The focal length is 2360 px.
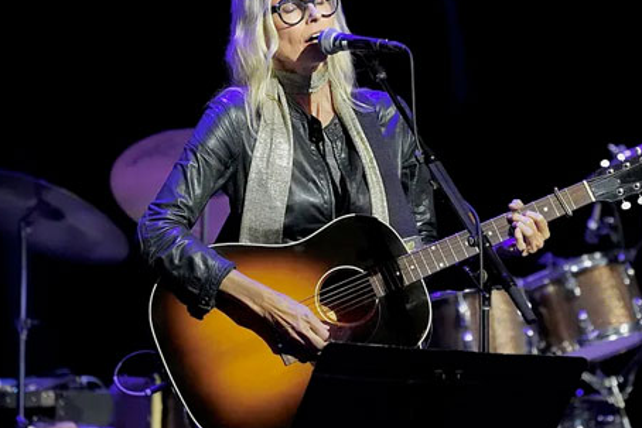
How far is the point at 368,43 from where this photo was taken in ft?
23.5

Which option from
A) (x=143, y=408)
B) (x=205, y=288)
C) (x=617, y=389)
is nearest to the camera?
(x=205, y=288)

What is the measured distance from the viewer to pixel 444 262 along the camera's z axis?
780 centimetres

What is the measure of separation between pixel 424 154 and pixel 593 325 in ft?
23.4

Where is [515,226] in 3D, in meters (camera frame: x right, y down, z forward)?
(0.63, 0.04, 7.64)

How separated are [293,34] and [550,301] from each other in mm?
6359

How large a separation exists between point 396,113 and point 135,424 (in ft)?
14.8

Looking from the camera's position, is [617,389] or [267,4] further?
[617,389]

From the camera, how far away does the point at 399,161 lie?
8265mm

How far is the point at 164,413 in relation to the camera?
12351 mm

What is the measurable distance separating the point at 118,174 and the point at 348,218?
14.8 ft

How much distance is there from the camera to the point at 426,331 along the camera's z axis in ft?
25.1

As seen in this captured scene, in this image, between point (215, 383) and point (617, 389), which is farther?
point (617, 389)

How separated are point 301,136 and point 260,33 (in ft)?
1.27

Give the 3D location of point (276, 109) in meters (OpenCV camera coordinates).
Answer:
(-0.15, -0.36, 8.18)

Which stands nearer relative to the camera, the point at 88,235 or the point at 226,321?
the point at 226,321

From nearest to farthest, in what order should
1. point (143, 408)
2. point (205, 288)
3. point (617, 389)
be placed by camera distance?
point (205, 288)
point (143, 408)
point (617, 389)

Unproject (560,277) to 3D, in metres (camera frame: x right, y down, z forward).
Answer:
(1.46, 0.39, 14.31)

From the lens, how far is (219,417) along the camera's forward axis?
753cm

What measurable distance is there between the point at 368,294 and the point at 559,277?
264 inches

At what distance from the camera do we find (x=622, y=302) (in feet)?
46.7

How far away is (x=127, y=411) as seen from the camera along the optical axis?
1281 centimetres

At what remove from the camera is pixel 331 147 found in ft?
27.0
